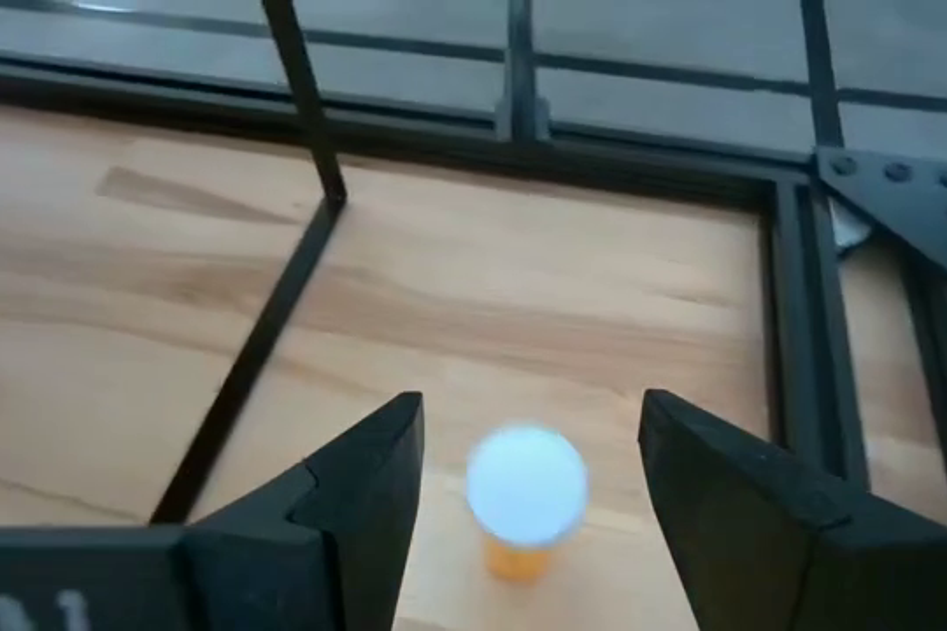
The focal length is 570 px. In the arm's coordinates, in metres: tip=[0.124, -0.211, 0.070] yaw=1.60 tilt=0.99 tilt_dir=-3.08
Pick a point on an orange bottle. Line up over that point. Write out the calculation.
Orange bottle: at (523, 500)
Where the gripper would land: (533, 461)
Offset right in the picture ≈ -0.003 m
Offset up in the picture ≈ -0.009 m
Picture right, in the arm's axes = (cos(yaw), sin(yaw)) = (cos(1.60), sin(1.60)) = (-0.029, 1.000)
Picture up, in the arm's axes = (-sin(yaw), cos(yaw)) = (-1.000, -0.029)
Move = offset right × picture right + offset up × picture up = -0.003 × (-0.029, 1.000) + (-0.009) × (-1.000, -0.029) = (0.009, -0.003) m
New position = tip + move = (0.124, -0.211) + (0.009, -0.003) = (0.133, -0.214) m
Length of the move = √(0.009² + (-0.003)²) = 0.009 m
Already lined up (within 0.02 m)? 0.009 < 0.02, so yes
